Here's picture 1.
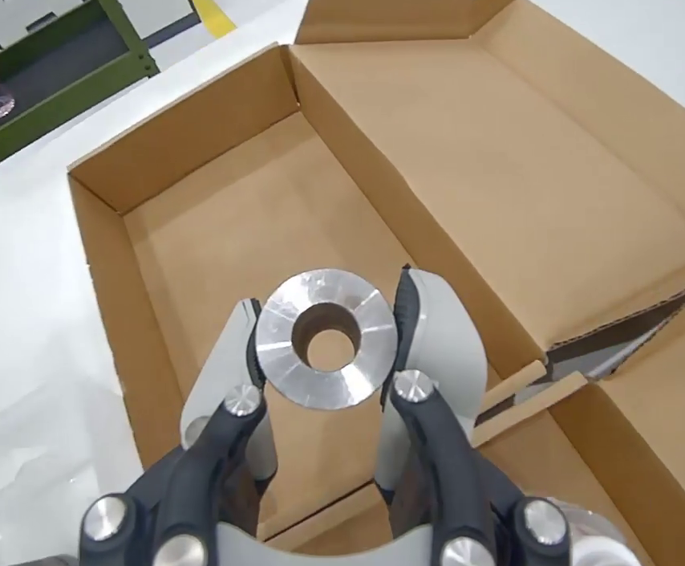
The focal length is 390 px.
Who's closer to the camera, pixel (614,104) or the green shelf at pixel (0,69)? Pixel (614,104)
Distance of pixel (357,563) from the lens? Roughly 56 millimetres
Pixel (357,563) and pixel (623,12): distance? Roughly 1760 millimetres
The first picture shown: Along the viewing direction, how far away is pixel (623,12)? Roughly 1223 millimetres
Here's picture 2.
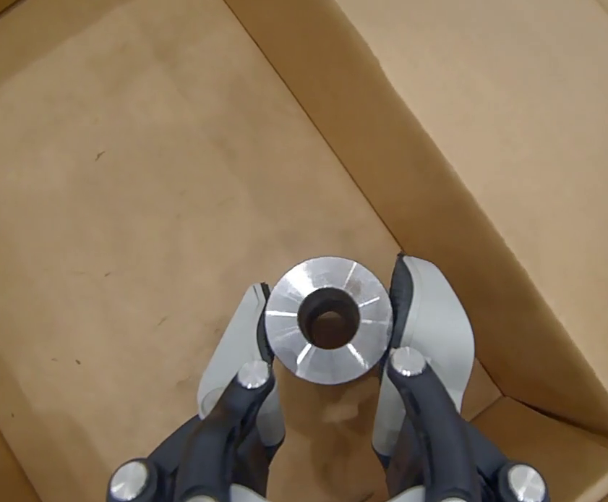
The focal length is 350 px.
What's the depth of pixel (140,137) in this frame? Roughly 177 millimetres
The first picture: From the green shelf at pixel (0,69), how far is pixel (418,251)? Roughly 1198 millimetres
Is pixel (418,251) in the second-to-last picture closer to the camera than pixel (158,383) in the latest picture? No
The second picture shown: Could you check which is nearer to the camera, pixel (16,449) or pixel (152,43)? Pixel (16,449)
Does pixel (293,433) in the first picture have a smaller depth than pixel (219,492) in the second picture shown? No
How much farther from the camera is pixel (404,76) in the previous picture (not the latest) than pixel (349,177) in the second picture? 152 millimetres
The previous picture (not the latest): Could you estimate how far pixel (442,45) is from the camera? Roughly 369 millimetres
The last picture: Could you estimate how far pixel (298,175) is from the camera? Roughly 166 millimetres
